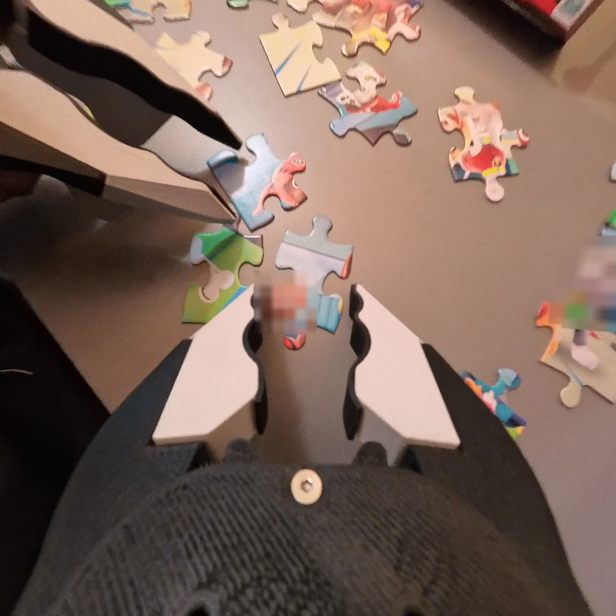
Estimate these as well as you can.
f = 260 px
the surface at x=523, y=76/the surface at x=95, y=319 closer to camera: the surface at x=95, y=319
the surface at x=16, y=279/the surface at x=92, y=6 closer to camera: the surface at x=92, y=6
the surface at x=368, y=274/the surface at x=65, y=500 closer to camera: the surface at x=65, y=500
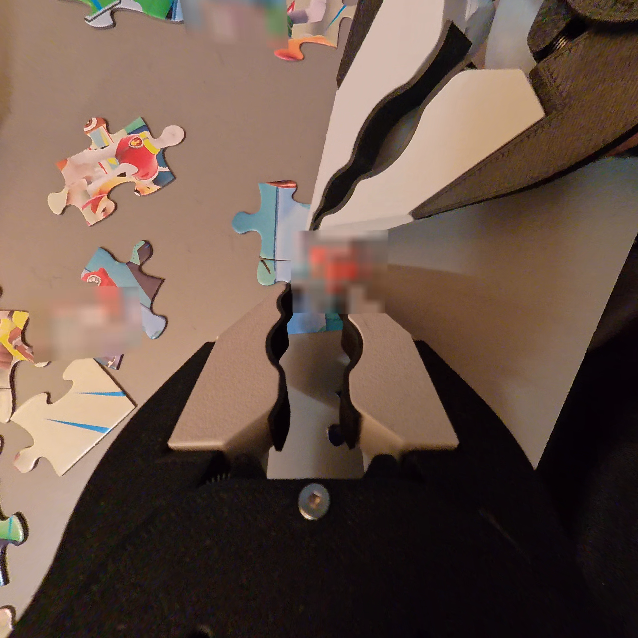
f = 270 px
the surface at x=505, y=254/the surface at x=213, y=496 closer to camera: the surface at x=213, y=496
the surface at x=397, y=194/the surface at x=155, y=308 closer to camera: the surface at x=397, y=194
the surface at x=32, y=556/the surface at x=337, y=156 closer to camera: the surface at x=337, y=156
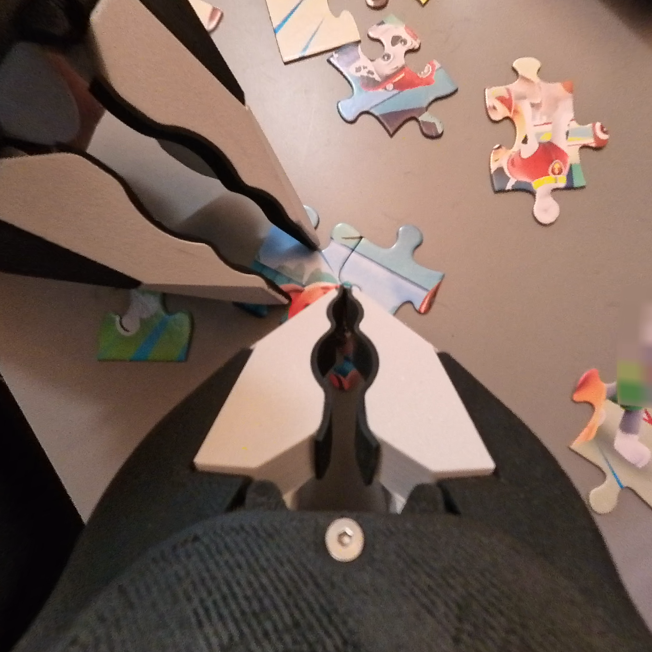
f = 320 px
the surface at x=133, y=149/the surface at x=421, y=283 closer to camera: the surface at x=421, y=283
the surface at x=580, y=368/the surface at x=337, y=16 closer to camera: the surface at x=580, y=368
